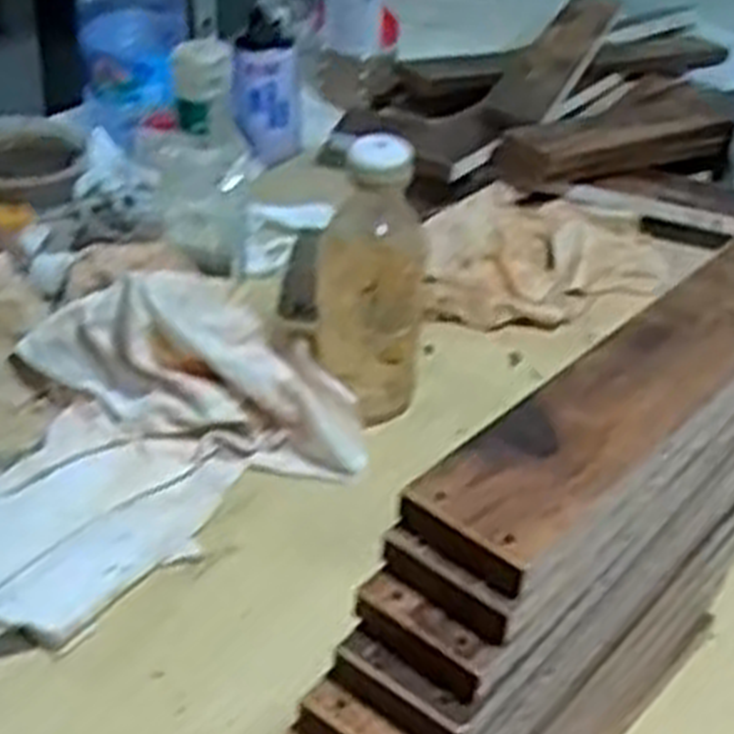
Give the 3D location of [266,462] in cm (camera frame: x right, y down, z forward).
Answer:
(-6.7, 6.4, 80.6)

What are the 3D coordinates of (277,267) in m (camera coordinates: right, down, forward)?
(-0.073, -0.081, 0.988)

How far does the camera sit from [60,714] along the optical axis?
64.5cm

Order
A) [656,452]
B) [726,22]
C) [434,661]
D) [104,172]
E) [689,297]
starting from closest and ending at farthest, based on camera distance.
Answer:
[434,661]
[656,452]
[689,297]
[104,172]
[726,22]

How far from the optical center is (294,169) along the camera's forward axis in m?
1.106

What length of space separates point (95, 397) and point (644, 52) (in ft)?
2.852

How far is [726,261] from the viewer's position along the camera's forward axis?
618 millimetres

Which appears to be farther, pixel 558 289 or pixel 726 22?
pixel 726 22

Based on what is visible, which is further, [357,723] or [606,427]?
[606,427]

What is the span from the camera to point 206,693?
664 millimetres

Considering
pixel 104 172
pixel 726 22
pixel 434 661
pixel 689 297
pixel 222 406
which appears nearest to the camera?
pixel 434 661

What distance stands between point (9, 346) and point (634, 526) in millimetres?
504

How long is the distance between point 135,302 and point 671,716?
1.342ft

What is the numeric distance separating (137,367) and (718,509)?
0.373 metres

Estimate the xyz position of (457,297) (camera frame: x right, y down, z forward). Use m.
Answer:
(0.072, -0.055, 0.949)

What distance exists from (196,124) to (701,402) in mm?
459

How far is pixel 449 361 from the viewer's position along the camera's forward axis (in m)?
0.923

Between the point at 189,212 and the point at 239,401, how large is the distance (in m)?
0.189

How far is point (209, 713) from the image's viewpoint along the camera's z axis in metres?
0.654

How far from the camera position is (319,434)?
78.1 cm

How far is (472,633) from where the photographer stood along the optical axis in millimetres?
444

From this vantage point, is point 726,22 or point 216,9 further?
point 216,9

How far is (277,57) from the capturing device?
3.524 ft
